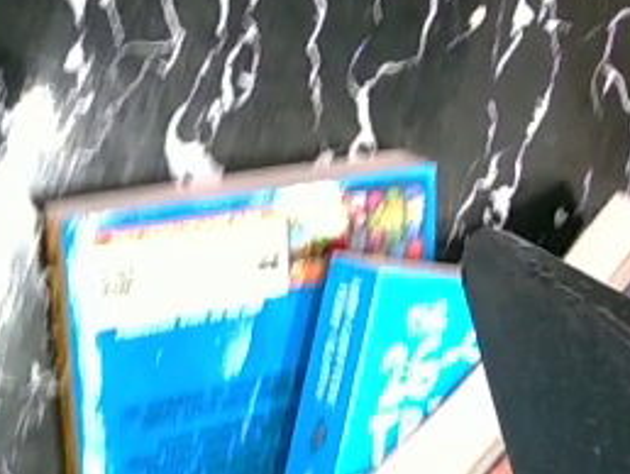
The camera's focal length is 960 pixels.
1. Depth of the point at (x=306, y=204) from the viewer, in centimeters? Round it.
It's about 31 cm away.
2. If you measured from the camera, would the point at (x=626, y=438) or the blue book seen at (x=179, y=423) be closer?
The point at (x=626, y=438) is closer.
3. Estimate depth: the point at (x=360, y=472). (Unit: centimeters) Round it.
30 cm from the camera.
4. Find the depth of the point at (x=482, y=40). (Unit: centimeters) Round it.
Approximately 35 cm.
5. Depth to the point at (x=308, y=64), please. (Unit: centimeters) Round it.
Somewhere near 32 cm.
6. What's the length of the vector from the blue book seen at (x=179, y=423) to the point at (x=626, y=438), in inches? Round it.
~9 in
